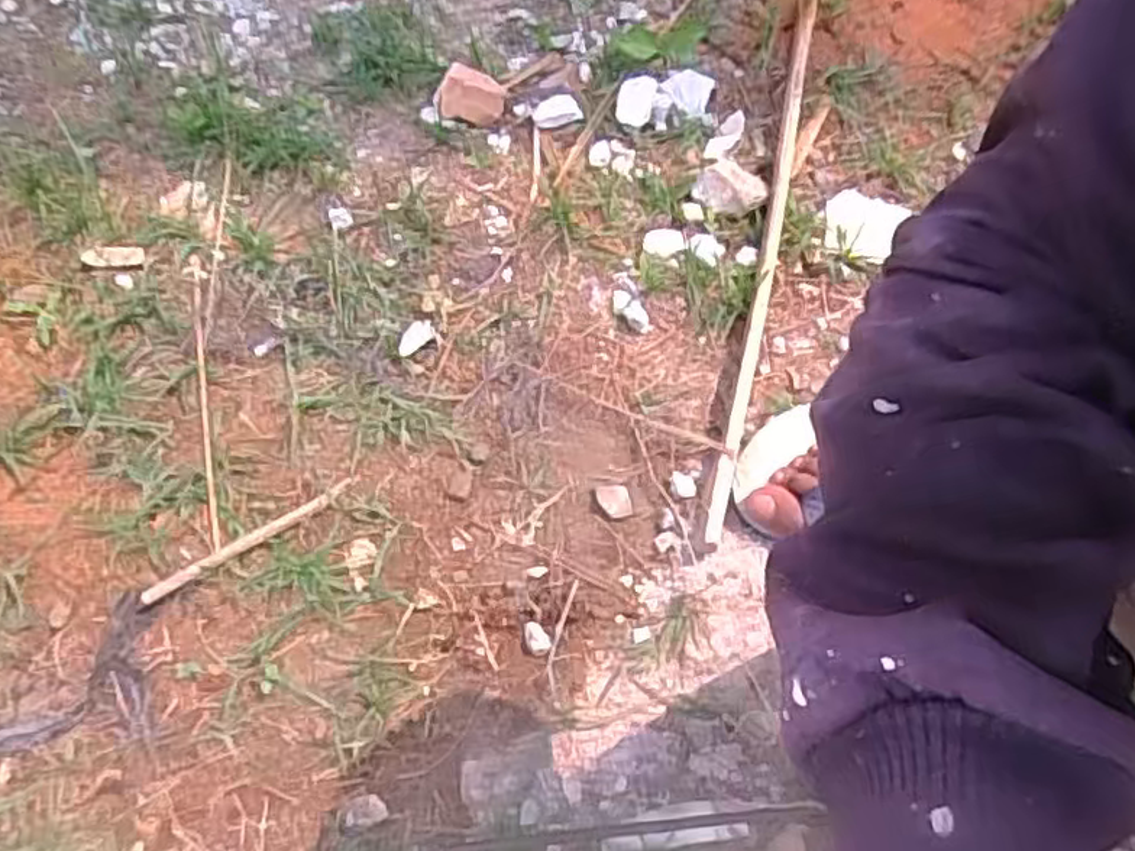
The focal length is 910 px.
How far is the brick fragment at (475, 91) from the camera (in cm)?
79.2
